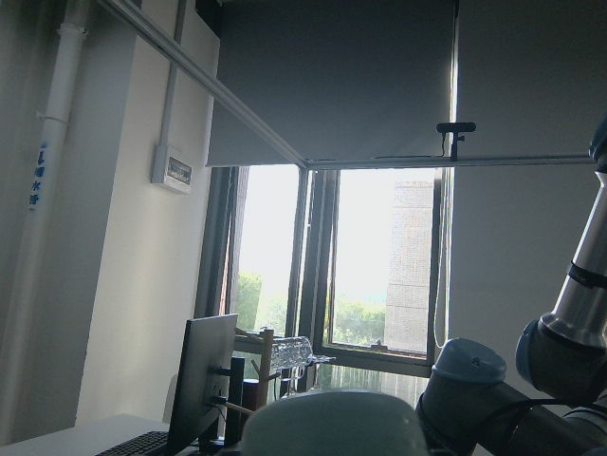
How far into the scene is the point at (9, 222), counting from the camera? approx. 244.8 centimetres
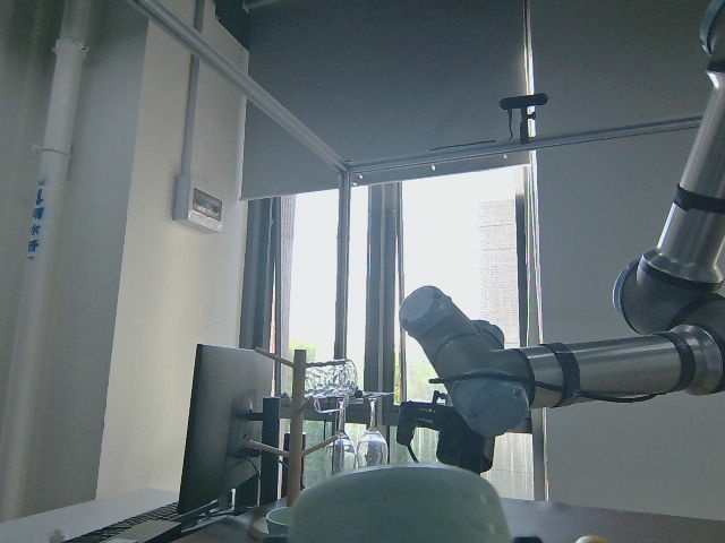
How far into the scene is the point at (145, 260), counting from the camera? approx. 249.1 centimetres
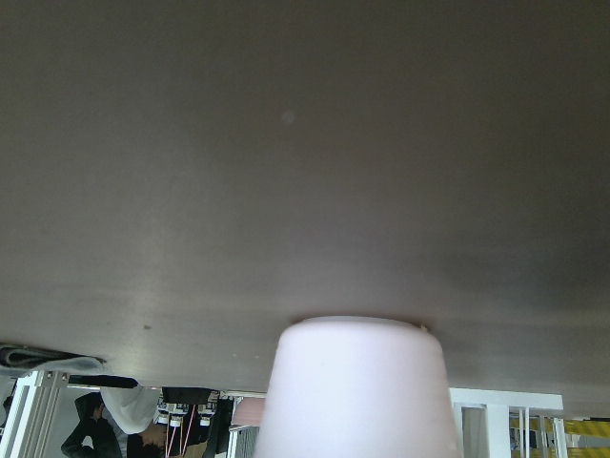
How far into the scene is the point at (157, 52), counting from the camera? approx. 3.7 centimetres
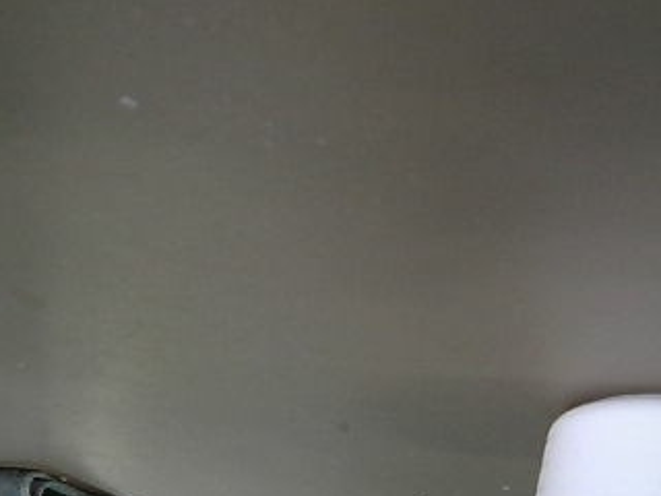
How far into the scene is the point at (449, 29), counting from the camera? approx. 12.1 centimetres
